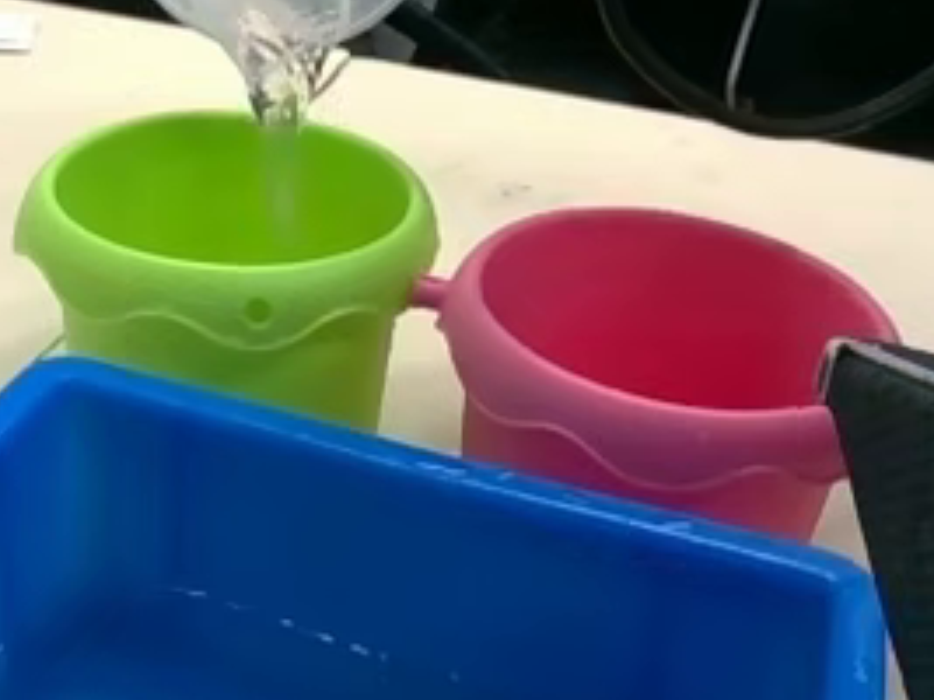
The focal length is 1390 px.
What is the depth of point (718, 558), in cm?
28.0
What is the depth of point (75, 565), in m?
0.330
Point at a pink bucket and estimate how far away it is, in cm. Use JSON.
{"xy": [634, 348], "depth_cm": 41.1}
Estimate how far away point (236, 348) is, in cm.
34.9
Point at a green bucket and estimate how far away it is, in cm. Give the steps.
Location: (274, 302)
Endpoints: (28, 195), (407, 294)
Size in the image = √((407 − 28)² + (294 − 195)²) = 392 px
Real size ≈ 10.4 cm
Depth = focal length × real size / size in the image = 1390 × 10.4 / 392 = 36.9 cm
